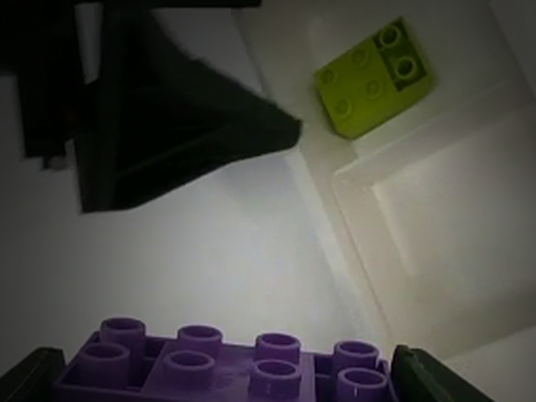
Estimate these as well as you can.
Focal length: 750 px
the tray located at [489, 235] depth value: 31.3 centimetres
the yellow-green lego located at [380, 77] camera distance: 32.3 centimetres
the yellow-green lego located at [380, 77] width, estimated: 4.9 centimetres
